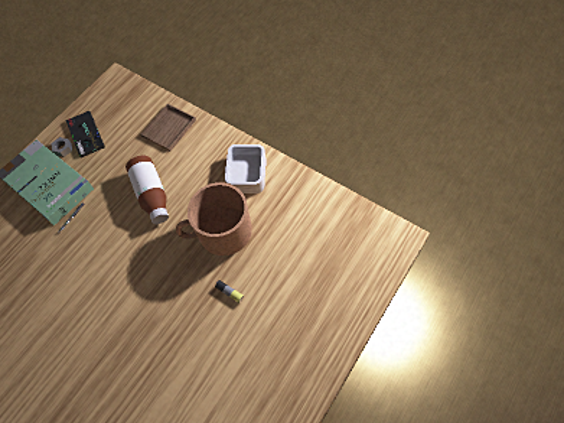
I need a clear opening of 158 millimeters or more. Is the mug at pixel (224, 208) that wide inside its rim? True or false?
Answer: False.
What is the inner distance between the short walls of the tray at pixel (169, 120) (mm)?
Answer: 81 millimeters.
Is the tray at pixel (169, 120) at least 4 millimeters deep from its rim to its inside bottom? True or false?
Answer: True.
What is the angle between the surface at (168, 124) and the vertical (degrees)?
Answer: 90 degrees.
